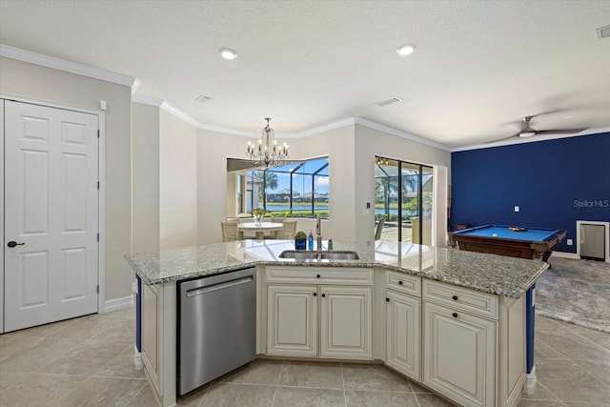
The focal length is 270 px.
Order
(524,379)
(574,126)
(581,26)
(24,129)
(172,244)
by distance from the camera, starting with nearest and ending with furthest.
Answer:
(524,379) → (581,26) → (24,129) → (172,244) → (574,126)

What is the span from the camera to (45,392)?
194 centimetres

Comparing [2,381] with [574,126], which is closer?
[2,381]

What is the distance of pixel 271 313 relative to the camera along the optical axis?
2244 mm

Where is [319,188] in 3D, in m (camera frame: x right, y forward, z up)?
(0.36, 6.73, 0.37)

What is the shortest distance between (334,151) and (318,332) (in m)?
3.97

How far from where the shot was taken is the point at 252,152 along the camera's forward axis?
17.1ft

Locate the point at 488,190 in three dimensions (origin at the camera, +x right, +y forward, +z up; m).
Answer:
(5.01, 7.49, 0.36)

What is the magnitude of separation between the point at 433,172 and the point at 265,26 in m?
6.76

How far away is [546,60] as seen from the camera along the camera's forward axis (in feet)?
9.77

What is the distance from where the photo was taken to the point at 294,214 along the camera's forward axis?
23.4 ft

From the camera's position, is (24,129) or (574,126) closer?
(24,129)

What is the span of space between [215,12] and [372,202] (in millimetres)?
4171

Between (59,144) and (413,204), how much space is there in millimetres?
7076

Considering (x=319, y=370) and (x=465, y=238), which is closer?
(x=319, y=370)

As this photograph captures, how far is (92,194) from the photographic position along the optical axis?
3.18 meters

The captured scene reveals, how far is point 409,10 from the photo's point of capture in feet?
7.21

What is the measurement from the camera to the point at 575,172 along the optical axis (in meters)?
6.25

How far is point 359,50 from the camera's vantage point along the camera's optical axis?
9.14 ft

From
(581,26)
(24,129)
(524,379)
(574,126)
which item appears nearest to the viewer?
(524,379)

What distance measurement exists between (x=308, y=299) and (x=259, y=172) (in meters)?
5.13

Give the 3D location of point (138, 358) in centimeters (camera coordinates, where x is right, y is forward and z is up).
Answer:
(-135, 223, -126)

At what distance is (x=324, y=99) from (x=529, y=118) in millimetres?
3819
